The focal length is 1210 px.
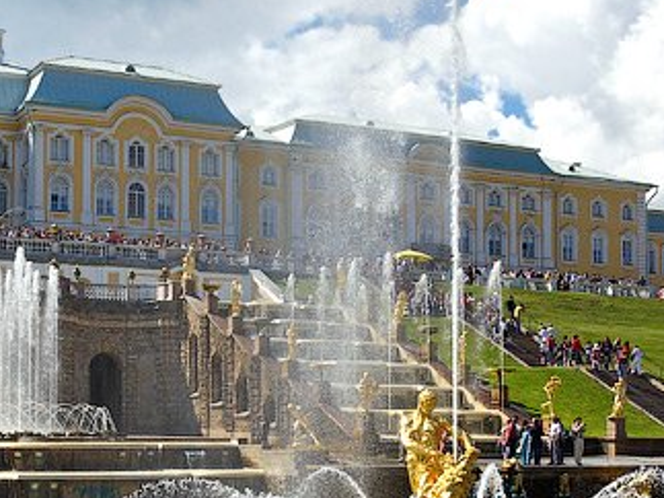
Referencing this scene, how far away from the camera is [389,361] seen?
39345mm

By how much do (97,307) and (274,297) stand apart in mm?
12600

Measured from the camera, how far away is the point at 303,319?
4114cm

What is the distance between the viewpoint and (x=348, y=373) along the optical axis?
3753 cm

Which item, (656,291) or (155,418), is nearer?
(155,418)

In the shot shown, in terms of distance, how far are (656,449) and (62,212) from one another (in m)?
43.7

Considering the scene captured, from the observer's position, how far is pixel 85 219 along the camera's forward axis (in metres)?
71.1

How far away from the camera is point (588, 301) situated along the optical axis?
63.9 m

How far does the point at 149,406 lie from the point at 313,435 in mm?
12166

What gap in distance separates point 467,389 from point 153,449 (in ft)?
45.2

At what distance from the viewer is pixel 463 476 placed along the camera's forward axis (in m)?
15.7

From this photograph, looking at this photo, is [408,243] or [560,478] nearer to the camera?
[560,478]

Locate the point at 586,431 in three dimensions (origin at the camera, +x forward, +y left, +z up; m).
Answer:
(38.68, -8.01, -5.78)

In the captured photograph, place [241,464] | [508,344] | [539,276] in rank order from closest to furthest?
[241,464]
[508,344]
[539,276]

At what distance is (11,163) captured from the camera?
236 ft

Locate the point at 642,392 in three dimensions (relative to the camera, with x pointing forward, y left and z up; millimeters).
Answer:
(43663, -10914, -5115)

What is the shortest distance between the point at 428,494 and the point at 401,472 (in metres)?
10.4

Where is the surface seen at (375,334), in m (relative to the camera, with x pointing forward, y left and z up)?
(41.77, -1.45, -2.95)

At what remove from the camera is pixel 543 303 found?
6141 cm

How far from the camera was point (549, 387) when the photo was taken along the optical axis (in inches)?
1346

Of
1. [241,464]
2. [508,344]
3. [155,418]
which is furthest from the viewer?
[508,344]

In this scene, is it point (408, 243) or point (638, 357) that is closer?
point (638, 357)

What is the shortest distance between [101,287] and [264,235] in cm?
3189
